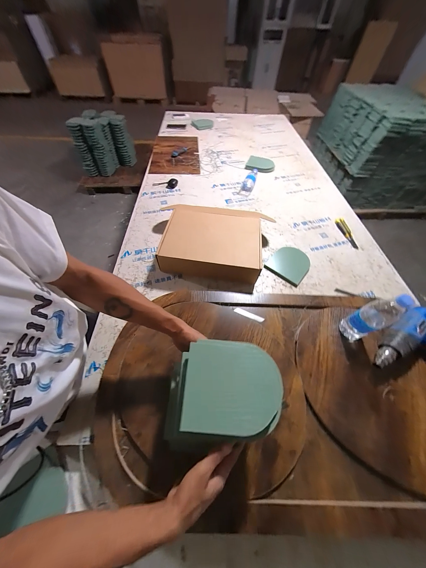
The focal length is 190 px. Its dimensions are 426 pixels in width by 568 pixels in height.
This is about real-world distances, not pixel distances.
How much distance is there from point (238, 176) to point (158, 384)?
4.028 feet

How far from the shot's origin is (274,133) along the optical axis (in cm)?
156.6

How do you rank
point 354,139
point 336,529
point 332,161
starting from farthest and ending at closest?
point 332,161, point 354,139, point 336,529

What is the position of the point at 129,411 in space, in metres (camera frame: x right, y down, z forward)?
(-0.216, 0.323, 0.507)

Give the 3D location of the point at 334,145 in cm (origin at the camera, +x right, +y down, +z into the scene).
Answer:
(132.3, -152.6, 208.8)

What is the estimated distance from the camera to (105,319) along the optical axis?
0.650 metres

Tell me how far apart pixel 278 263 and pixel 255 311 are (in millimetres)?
263

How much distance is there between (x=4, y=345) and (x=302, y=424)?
24.63 inches

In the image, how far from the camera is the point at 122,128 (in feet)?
6.689

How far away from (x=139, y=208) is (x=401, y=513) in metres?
1.289

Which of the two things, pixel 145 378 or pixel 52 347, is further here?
pixel 145 378

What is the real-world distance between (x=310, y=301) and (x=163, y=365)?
545 millimetres

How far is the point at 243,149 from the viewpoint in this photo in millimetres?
1396

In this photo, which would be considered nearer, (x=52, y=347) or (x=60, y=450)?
(x=52, y=347)

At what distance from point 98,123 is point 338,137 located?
2453 millimetres

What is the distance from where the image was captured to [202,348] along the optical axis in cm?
42.1

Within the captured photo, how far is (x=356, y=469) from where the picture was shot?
488 millimetres

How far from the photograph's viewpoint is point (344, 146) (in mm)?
1983

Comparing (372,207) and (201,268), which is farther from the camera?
(372,207)

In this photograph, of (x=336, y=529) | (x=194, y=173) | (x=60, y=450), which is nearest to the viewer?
(x=336, y=529)

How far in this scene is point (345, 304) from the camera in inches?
28.15

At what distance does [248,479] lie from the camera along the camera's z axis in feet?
1.497

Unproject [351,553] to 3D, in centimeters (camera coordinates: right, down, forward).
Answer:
(29.9, 58.5, 46.8)
